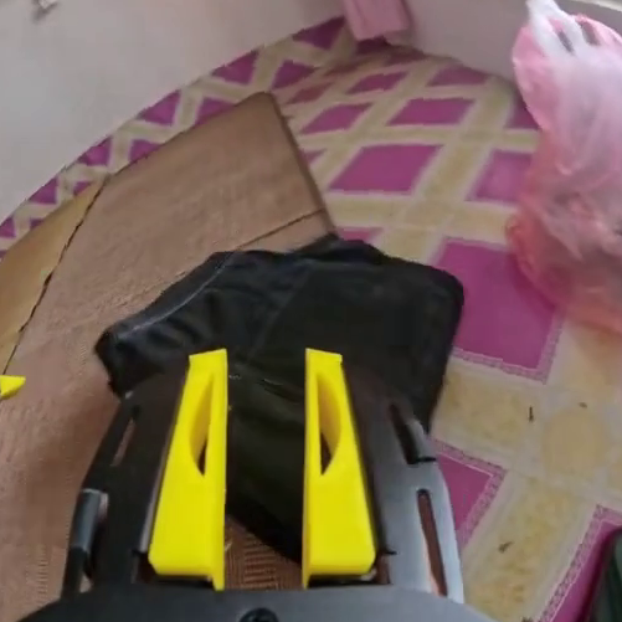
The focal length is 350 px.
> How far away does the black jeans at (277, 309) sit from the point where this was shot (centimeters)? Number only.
55
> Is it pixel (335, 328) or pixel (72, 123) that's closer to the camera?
pixel (335, 328)
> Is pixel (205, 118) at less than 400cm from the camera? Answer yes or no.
yes
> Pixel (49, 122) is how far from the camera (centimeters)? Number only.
151
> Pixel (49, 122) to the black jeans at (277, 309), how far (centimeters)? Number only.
203
